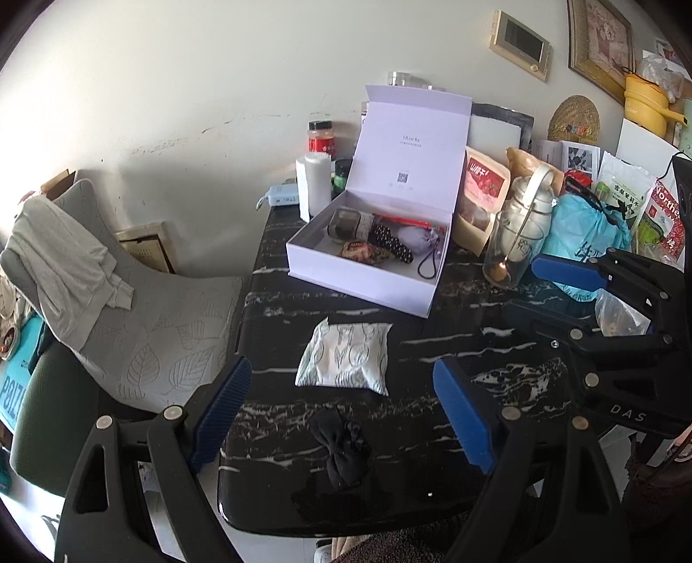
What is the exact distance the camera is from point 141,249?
0.781 meters

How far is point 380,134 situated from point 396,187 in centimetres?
12.7

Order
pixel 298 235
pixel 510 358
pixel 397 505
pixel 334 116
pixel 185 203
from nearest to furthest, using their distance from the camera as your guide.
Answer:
pixel 397 505 < pixel 510 358 < pixel 298 235 < pixel 334 116 < pixel 185 203

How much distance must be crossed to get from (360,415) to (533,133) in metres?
0.785

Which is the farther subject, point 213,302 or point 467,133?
point 213,302

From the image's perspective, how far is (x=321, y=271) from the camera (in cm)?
39.3

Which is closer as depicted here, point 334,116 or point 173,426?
point 173,426

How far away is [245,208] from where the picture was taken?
2.552 ft

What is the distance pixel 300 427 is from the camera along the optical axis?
0.822 ft

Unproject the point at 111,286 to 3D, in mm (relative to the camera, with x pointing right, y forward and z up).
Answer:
(-711, 584, -16)

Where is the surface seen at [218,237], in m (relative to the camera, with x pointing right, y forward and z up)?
(-0.432, 0.835, 0.148)

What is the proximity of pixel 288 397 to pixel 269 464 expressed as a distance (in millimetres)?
82

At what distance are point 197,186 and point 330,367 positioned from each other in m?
0.726

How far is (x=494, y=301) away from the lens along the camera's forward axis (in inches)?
15.13

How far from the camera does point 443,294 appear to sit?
1.297 feet

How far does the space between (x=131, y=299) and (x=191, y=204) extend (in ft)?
1.196

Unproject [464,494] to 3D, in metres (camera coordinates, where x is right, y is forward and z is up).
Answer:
(0.119, 0.187, -0.214)

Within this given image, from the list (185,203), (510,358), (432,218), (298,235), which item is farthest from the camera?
(185,203)

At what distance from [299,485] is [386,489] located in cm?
8.4

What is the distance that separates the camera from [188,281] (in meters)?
0.820

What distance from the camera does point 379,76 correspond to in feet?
1.806

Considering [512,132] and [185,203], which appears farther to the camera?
[185,203]

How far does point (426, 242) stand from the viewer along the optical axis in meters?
0.449
